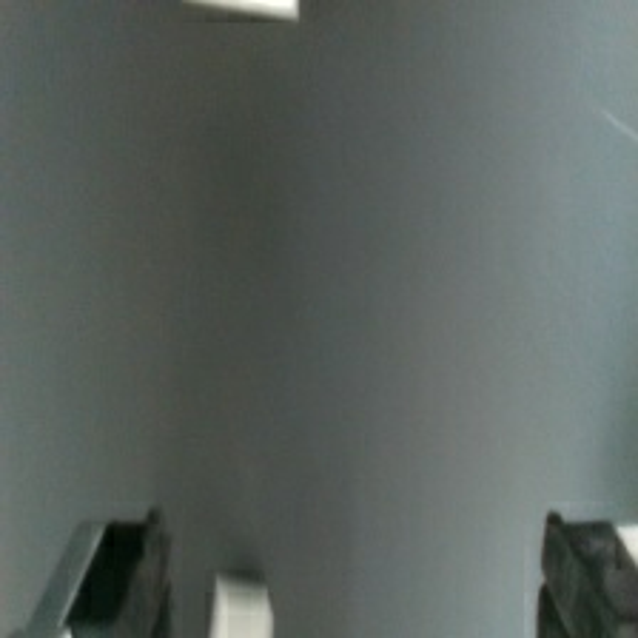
depth of the spot at pixel (27, 610)
Answer in inches. Answer: 7.3
Depth to the spot at pixel (32, 579), please. Answer in inches. Answer: 7.2
Depth estimate for the spot at pixel (95, 155), please. Answer in inches. Answer: 6.1
Please tell me the depth of the spot at pixel (346, 220) as seen from the camera. Answer in inches. Answer: 6.4
Is the spot at pixel (209, 465) less than 4 inches out from the lens? Reply YES or NO. Answer: NO
Depth of the spot at pixel (343, 431) from the viewer? Answer in inches. Answer: 6.9
Let me know whether the spot at pixel (300, 568) is farther from the camera than 10 inches. Reply YES or NO. Answer: NO
